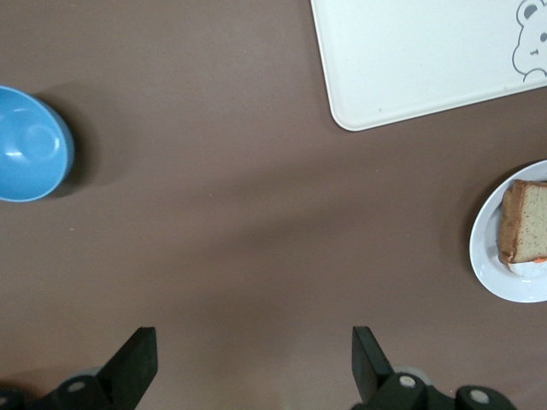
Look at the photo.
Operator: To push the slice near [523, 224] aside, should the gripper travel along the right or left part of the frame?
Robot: Right.
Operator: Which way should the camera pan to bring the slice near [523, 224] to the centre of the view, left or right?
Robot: Right.
